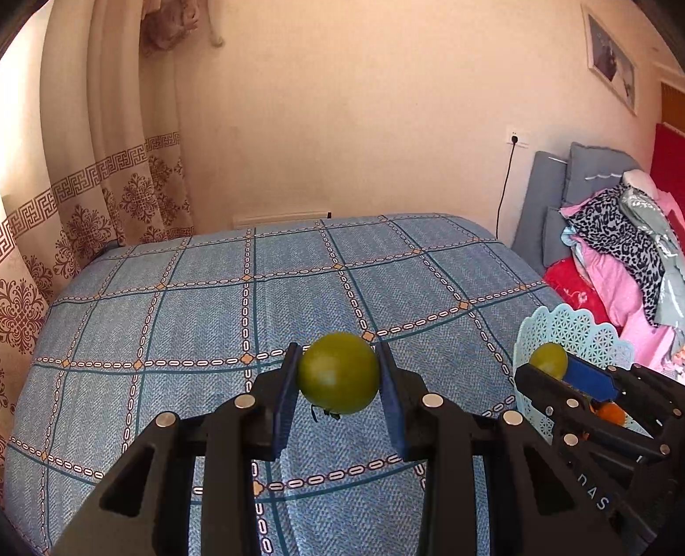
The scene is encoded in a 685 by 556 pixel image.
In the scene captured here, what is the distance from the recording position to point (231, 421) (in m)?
0.065

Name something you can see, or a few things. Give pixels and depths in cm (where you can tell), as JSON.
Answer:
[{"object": "blue checked bedspread", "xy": [210, 307], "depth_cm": 29.8}, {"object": "basket", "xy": [578, 329]}, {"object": "green fruit", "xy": [339, 372], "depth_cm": 9.7}]

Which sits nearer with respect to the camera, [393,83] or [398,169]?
[393,83]

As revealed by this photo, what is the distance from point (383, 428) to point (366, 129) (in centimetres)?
104.8

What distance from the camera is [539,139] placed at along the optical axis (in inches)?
41.62

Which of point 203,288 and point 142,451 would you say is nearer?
point 142,451

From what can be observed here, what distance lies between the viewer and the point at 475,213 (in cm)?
127.9

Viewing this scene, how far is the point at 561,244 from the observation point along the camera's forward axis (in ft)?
3.588

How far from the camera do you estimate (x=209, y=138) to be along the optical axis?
84.9 cm

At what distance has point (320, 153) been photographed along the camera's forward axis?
98.9cm

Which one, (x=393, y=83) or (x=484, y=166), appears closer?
(x=393, y=83)

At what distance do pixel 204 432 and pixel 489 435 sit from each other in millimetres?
88

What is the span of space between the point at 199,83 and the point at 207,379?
1.037 meters

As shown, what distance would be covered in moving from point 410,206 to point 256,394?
4.001ft

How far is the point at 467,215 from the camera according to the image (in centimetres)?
127.9

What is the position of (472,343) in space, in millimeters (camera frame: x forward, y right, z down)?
(267, 143, 72)

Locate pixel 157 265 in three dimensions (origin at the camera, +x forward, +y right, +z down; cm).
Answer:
(36.3, -29.8, -2.1)

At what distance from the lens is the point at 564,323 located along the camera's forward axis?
23.2 centimetres
